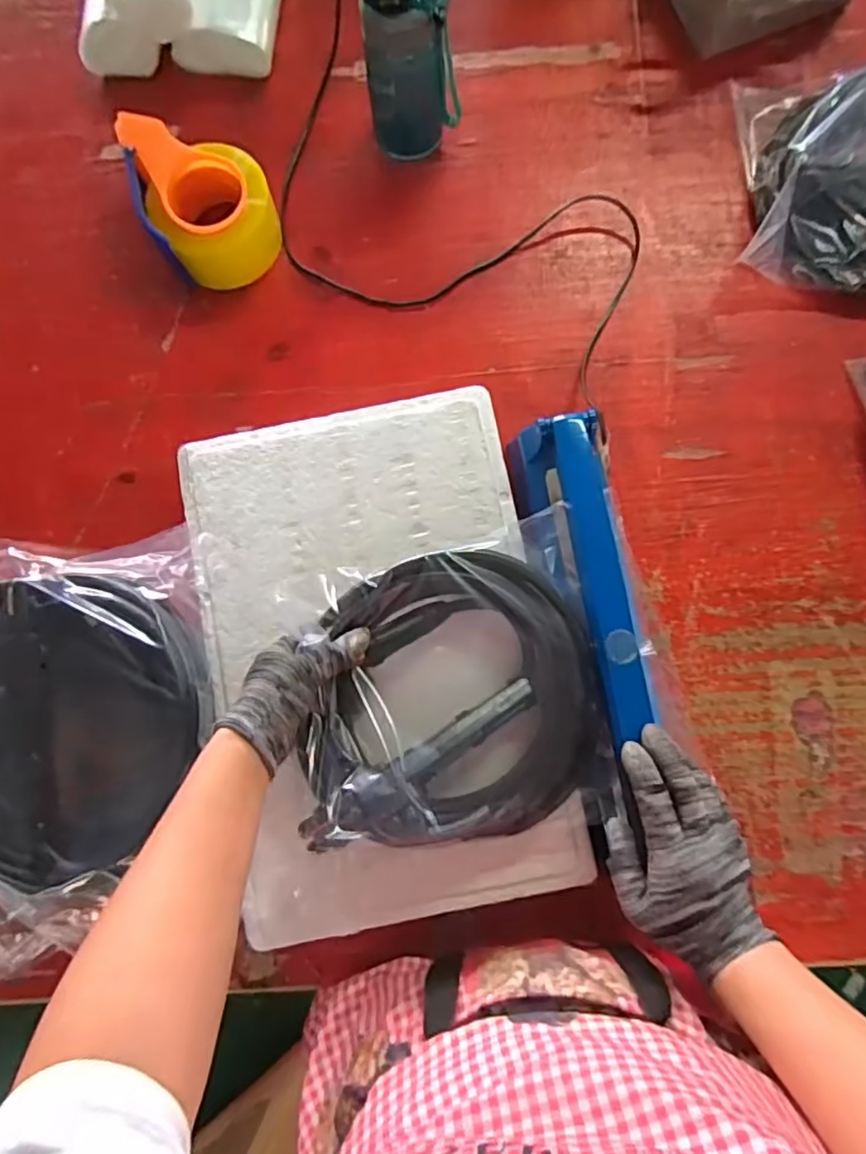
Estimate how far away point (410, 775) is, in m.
0.441
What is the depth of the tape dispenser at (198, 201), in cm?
62.8
